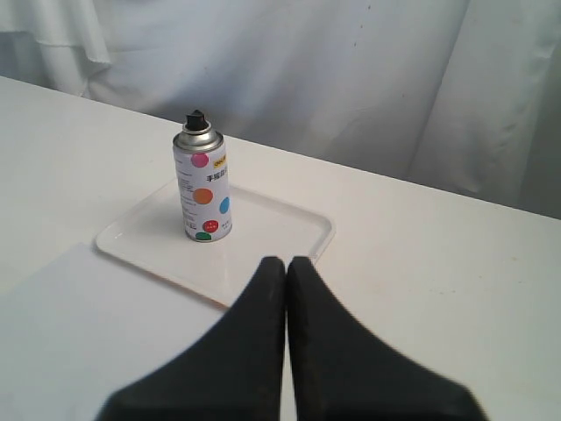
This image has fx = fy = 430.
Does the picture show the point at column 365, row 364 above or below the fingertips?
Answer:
below
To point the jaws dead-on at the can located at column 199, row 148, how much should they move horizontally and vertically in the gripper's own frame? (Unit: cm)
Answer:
left by 8.3 cm; down by 4.4 cm
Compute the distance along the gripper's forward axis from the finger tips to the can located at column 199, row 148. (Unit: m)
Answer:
0.347 m
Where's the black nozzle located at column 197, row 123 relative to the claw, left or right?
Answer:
left
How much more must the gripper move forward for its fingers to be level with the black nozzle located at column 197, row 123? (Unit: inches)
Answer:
14.2 in
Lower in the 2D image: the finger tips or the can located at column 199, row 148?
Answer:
the finger tips
